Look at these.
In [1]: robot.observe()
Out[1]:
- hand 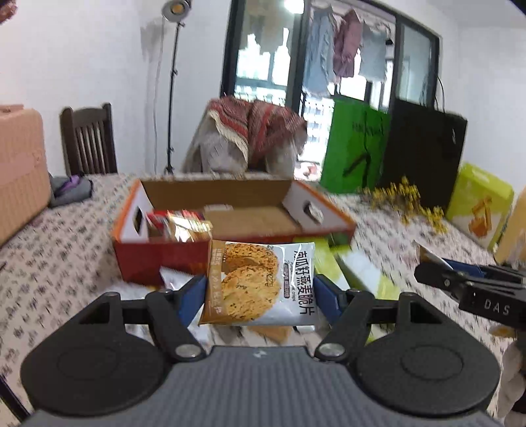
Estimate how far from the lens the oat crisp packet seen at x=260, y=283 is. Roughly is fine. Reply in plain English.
Somewhere near 139 millimetres.

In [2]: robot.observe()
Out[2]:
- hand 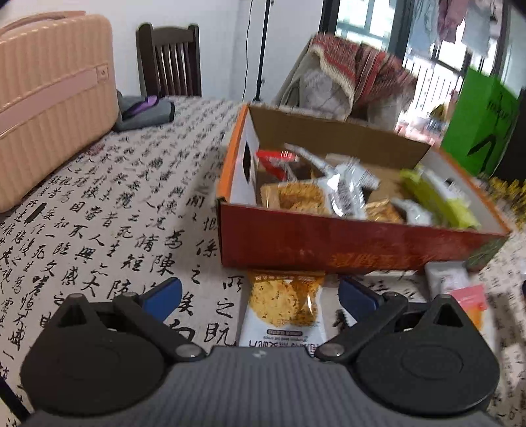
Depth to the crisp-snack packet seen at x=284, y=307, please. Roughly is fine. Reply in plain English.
Looks like 166 millimetres.

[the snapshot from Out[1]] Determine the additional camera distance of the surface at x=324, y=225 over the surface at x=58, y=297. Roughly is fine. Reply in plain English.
By about 190 millimetres.

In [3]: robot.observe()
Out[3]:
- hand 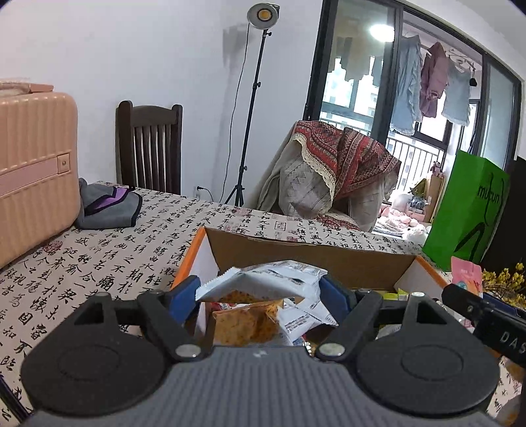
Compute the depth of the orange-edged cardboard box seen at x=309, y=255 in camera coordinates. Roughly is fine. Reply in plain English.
About 318 millimetres from the camera.

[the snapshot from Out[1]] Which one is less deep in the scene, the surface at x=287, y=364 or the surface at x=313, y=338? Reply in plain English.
The closer one is the surface at x=287, y=364.

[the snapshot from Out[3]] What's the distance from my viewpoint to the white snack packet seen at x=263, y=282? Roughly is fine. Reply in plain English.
The depth is 140 millimetres.

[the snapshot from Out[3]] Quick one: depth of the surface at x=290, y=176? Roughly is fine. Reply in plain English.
1031 millimetres, roughly.

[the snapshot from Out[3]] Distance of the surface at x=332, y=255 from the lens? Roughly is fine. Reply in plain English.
Estimated at 319 millimetres.

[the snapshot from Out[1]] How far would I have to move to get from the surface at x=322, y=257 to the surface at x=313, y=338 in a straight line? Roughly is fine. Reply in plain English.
102 millimetres

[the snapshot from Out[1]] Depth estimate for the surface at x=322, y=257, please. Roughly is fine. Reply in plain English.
The camera is 296 millimetres from the surface at x=322, y=257.

